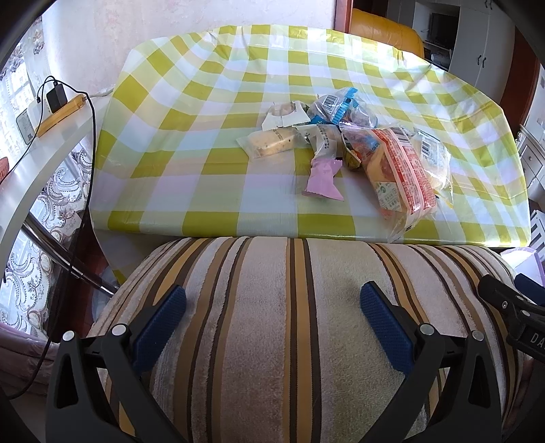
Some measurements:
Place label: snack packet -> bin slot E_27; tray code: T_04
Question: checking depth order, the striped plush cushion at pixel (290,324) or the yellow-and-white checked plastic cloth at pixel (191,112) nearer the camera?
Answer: The closer one is the striped plush cushion.

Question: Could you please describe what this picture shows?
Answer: Several small wrappers and packets lie on a table covered with a yellow, white and grey checked cloth, with a brown-striped plush item in front and black gripper parts at the lower edges.

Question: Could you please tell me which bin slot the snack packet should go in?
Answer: The snack packet should go in bin slot E_27.

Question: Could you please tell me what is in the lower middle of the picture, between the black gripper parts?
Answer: It is a soft, plush item with brown, black and beige stripes.

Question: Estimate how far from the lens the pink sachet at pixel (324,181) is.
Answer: The depth is 7.8 inches.

